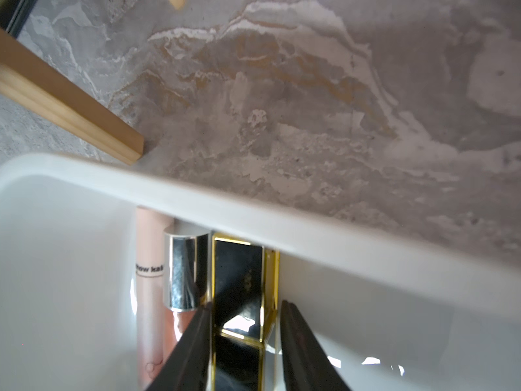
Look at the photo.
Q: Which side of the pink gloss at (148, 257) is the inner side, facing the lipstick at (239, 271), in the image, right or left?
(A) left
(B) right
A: B
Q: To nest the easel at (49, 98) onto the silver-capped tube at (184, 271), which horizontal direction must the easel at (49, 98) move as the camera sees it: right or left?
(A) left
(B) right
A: B
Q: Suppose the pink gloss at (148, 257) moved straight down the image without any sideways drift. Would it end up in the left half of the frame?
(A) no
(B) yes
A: B
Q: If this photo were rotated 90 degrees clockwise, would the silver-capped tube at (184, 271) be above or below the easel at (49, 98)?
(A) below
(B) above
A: A
